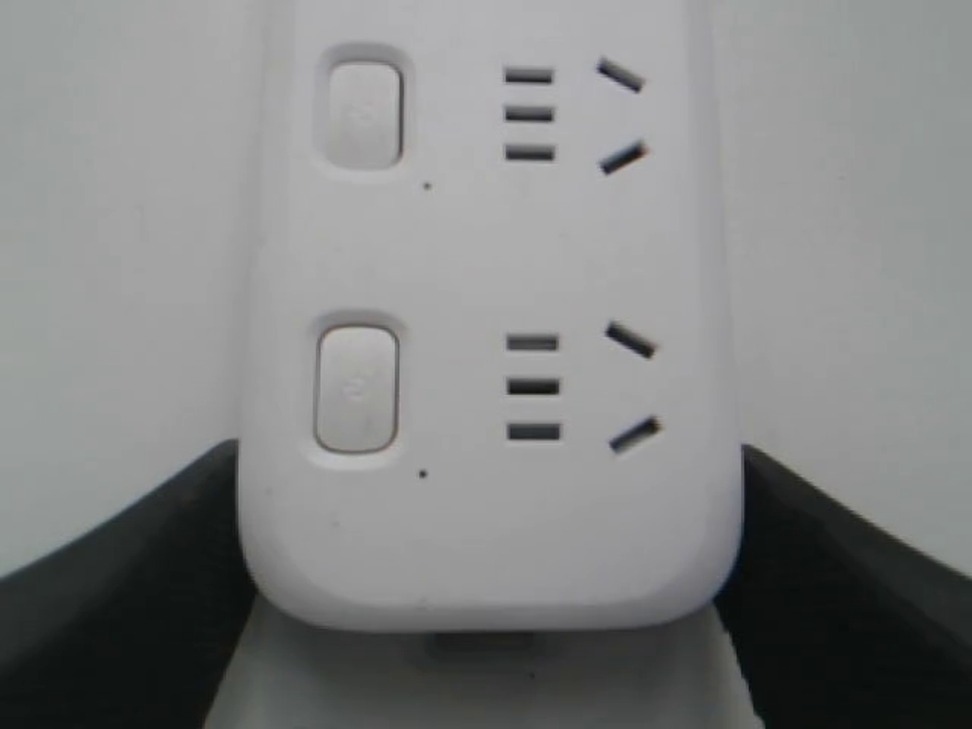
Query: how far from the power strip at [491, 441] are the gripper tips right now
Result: Straight-line range from the fingertips to the power strip: 0.032 m.
